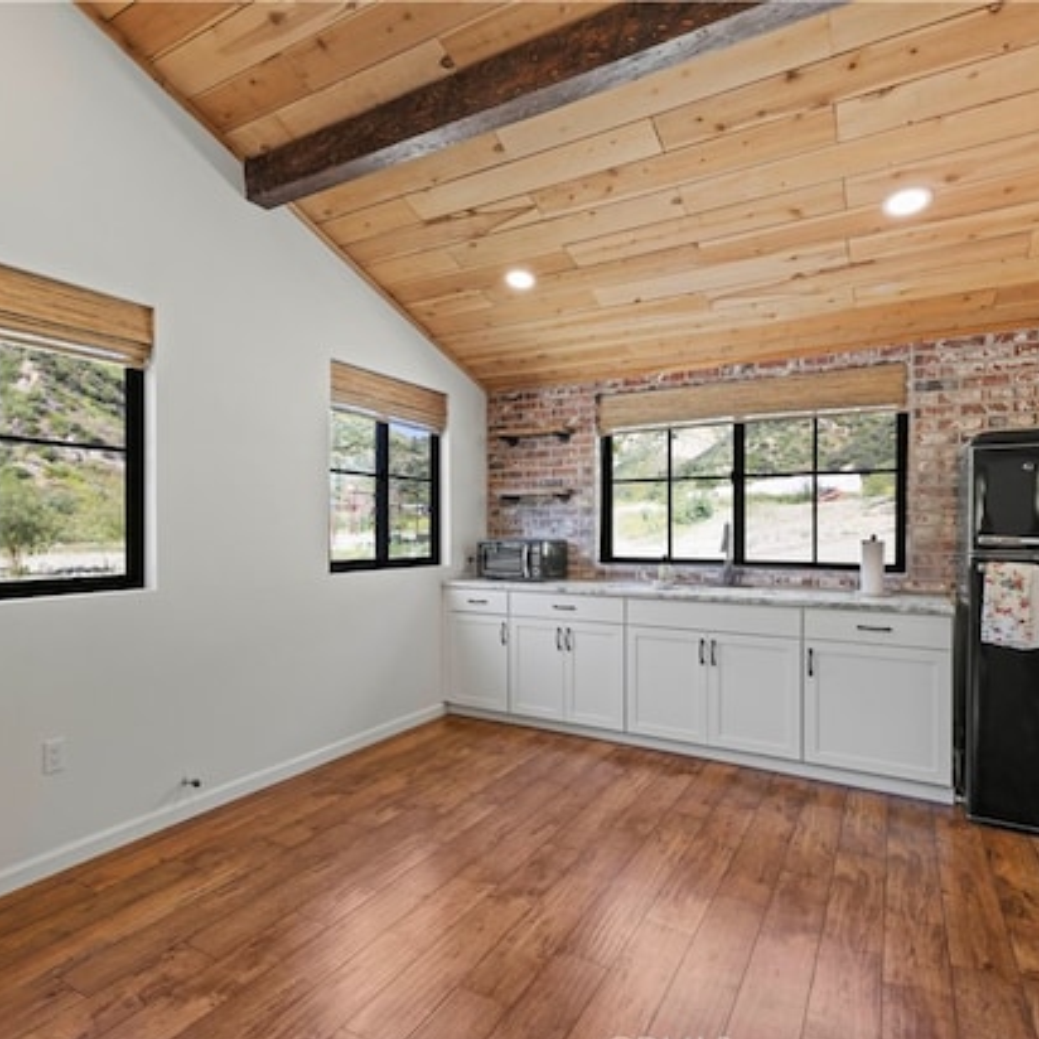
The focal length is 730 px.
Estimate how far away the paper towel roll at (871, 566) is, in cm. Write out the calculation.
Endpoints: (872, 536), (872, 596)
Real size ≈ 30.8 cm
Size in the image = 596 - 536 = 60 px
Distance = focal length × real size / size in the image = 730 × 30.8 / 60 = 374.7 cm
